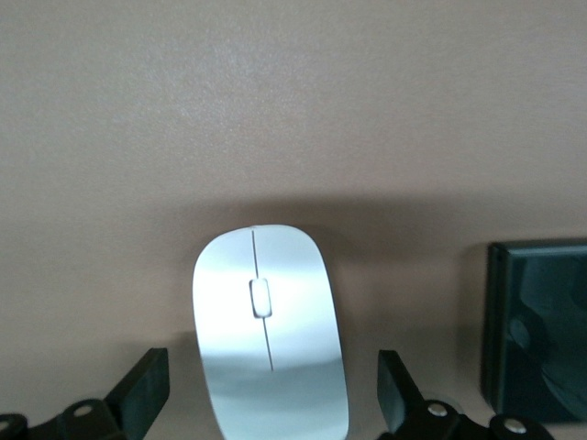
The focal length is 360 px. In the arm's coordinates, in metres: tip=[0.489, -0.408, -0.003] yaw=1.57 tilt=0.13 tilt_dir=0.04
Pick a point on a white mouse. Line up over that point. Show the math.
White mouse: pixel (268, 330)
Where the gripper would land: (274, 358)
Error right in the image ≈ -0.001 m
Error up in the image ≈ 0.020 m
Image right, in the arm's axes = (cos(yaw), sin(yaw)) = (cos(1.57), sin(1.57)) = (0.001, 1.000)
Image up, in the arm's axes = (-sin(yaw), cos(yaw)) = (-1.000, 0.001)
Move = error right × image right + error up × image up = -0.001 × (0.001, 1.000) + 0.020 × (-1.000, 0.001) = (-0.020, -0.001) m
New position = tip + move = (0.489, -0.408) + (-0.020, -0.001) = (0.469, -0.409) m
Length of the move = √((-0.020)² + (-0.001)²) = 0.02002 m
Lined up before moving (within 0.02 m)? 0.02002 ≥ 0.02, so no
